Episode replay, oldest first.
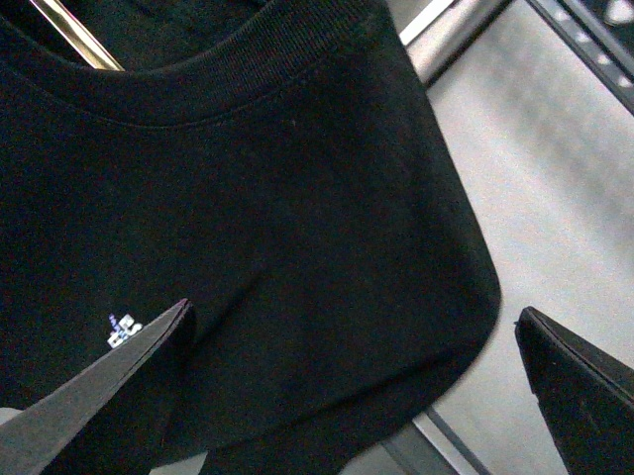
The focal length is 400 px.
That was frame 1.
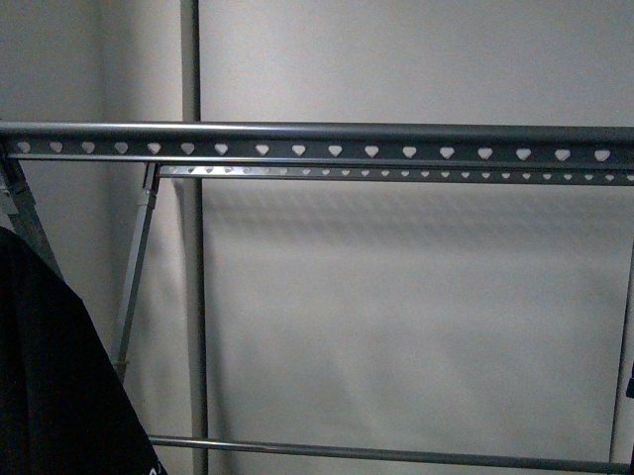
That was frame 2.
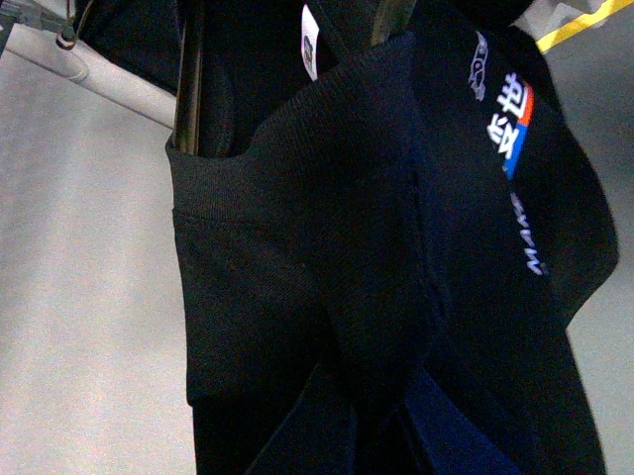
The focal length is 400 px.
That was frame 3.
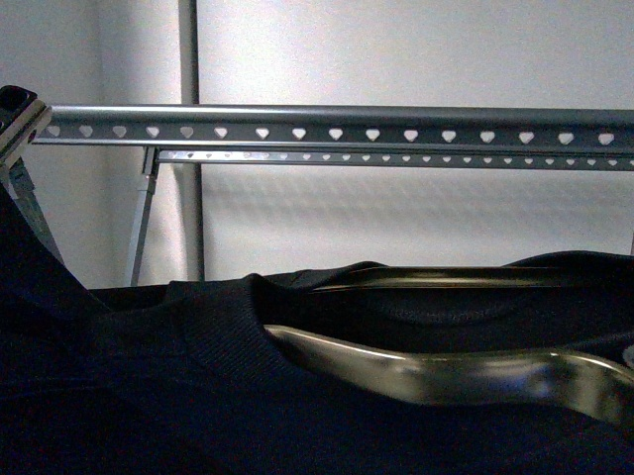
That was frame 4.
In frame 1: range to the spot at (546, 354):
3 inches.
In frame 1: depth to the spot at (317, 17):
4 inches.
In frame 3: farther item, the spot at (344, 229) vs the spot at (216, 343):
The spot at (216, 343).
